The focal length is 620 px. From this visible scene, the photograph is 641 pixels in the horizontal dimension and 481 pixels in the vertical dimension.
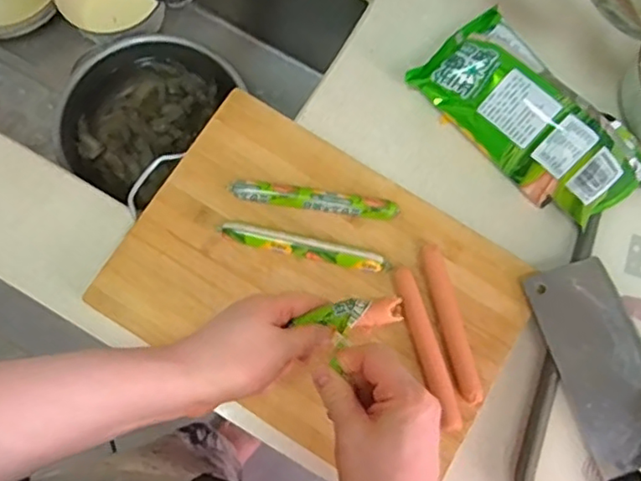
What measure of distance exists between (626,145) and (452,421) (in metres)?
0.30

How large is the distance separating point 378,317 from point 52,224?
0.34m

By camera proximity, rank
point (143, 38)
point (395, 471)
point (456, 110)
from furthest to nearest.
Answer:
point (143, 38) → point (456, 110) → point (395, 471)

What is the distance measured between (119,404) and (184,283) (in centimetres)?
22.0

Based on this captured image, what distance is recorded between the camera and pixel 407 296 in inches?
22.39

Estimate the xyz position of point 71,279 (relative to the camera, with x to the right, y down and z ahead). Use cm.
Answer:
(-23.9, 3.7, 59.3)

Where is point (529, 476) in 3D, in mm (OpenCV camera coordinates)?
(184, 207, 540)

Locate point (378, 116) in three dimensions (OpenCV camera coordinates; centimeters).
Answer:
(5.9, -12.7, 63.1)

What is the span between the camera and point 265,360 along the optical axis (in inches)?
15.91

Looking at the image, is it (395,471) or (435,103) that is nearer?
(395,471)

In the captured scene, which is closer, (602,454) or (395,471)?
(395,471)

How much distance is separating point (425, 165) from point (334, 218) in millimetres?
114

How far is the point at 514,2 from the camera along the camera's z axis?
2.174 feet

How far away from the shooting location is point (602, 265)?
57.9cm

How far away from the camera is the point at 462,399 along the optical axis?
0.54 m

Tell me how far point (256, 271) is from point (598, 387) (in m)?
0.33

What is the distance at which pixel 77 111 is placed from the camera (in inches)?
31.89

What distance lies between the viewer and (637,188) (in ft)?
1.95

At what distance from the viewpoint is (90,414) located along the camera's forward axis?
0.36 metres

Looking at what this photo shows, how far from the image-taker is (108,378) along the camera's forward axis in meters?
0.37

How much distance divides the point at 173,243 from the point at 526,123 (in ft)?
1.15

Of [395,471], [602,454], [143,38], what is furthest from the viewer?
[143,38]

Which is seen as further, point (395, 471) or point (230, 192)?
point (230, 192)
